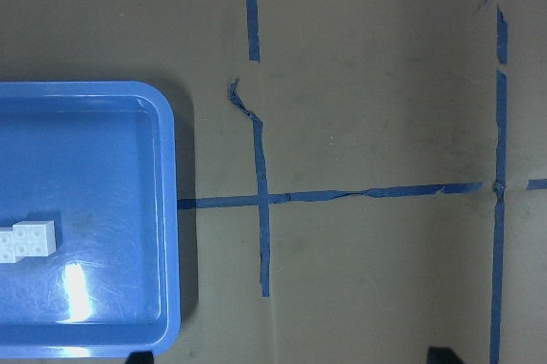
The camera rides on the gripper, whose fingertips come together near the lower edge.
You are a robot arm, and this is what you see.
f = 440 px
To reach the block at [34, 235], the hand has to go left.
Projected onto the approach axis, the distance from the fingertips to the block at [34, 235] comes to 10.6 inches.
